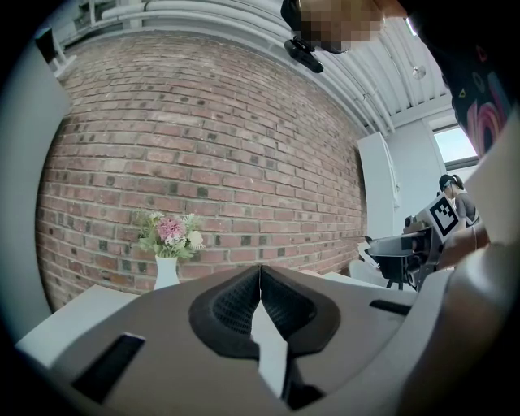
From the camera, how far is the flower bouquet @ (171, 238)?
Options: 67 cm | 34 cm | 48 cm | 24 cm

24 cm

